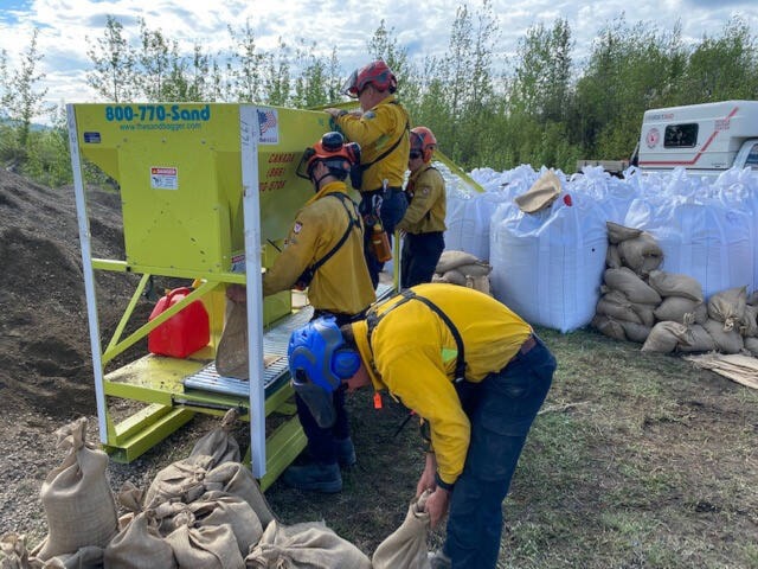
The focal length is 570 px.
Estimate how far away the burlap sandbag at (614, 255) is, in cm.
571.1
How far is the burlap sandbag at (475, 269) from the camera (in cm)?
591.6
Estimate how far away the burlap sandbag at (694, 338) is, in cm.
517.6
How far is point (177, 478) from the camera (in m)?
2.467
